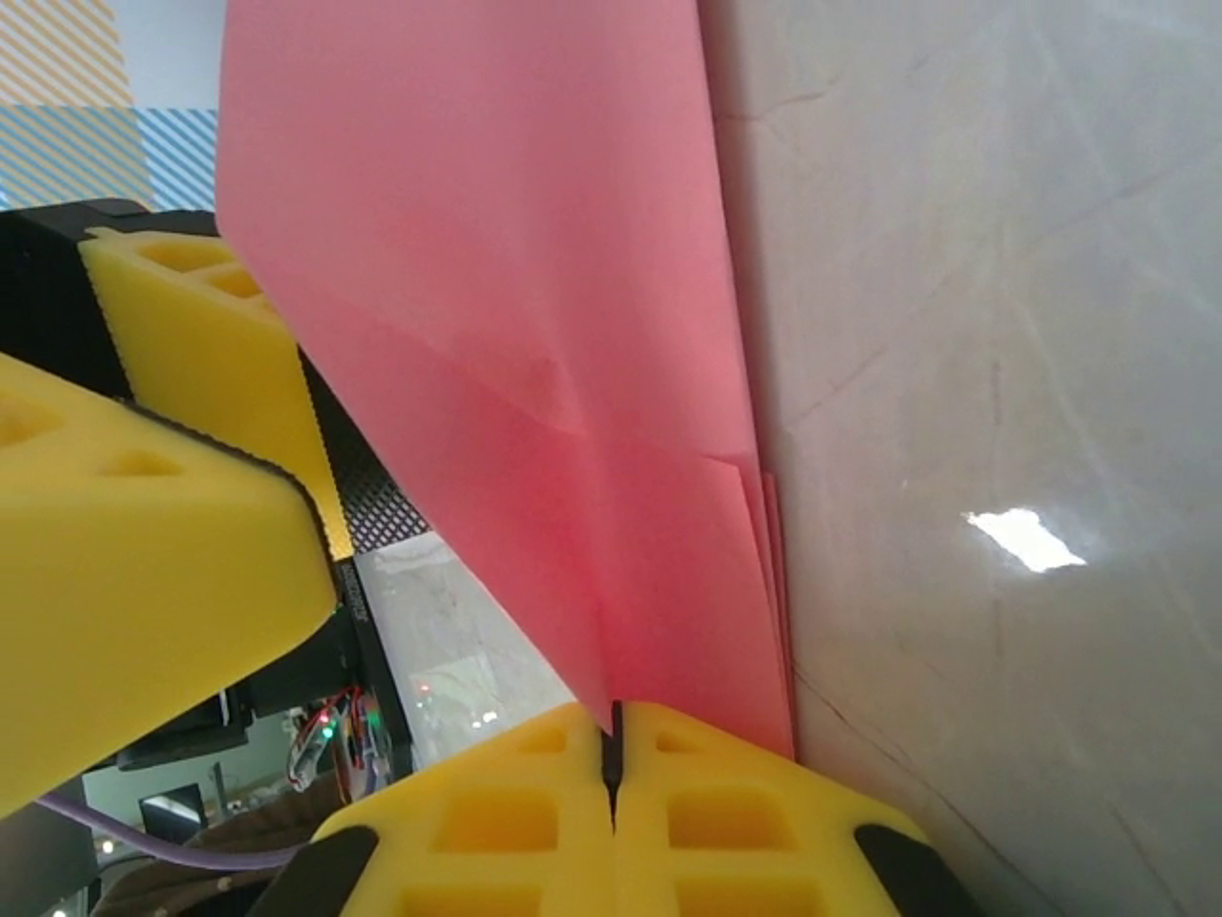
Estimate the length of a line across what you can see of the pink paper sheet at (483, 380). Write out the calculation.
Actual size ≈ 4.4 cm
Opposite edges: (342, 400), (739, 345)
Size in the image = √((739 − 342)² + (400 − 345)²) = 401 px
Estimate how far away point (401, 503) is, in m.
0.10
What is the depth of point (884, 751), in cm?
7.0
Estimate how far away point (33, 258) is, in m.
0.11
